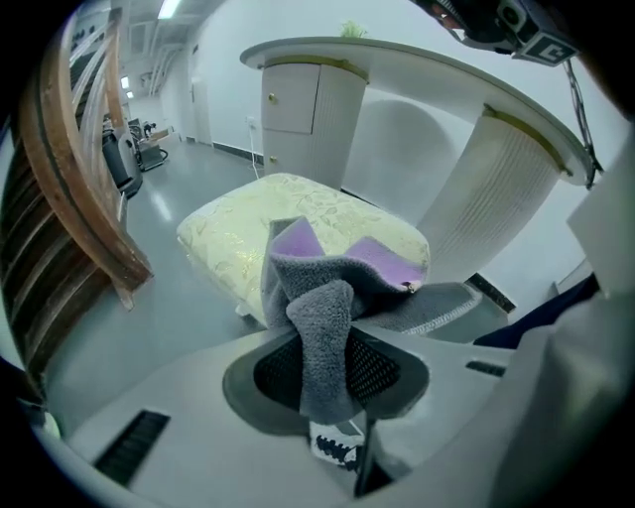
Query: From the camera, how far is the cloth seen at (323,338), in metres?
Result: Its depth is about 0.077 m.
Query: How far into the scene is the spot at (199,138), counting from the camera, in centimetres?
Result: It's 187.1 cm away.
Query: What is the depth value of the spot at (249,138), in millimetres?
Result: Somewhere near 1229 mm.
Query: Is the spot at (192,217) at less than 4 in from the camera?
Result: No
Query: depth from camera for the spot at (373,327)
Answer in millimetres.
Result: The depth is 82 mm.
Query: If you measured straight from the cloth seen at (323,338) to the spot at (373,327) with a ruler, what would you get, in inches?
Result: Roughly 1.2 in in a straight line.
